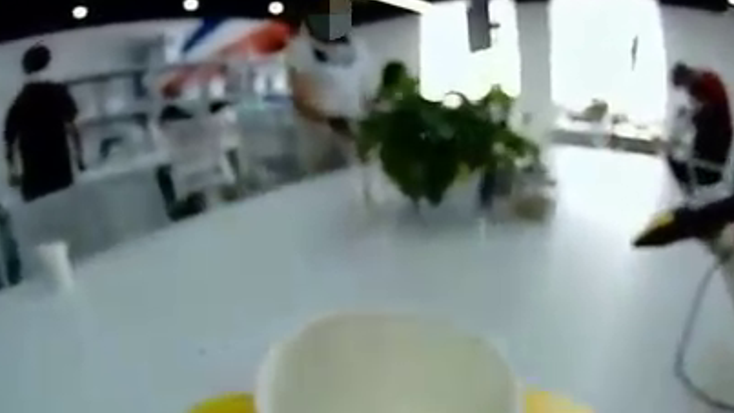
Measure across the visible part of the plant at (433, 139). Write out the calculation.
Physical size: about 35.8 cm
Edges: (363, 121), (523, 162)
Size in the image = sqrt((523 - 363)^2 + (162 - 121)^2) = 165 px
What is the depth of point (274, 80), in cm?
510.2
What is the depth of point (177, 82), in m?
4.43
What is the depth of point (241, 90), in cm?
451.1
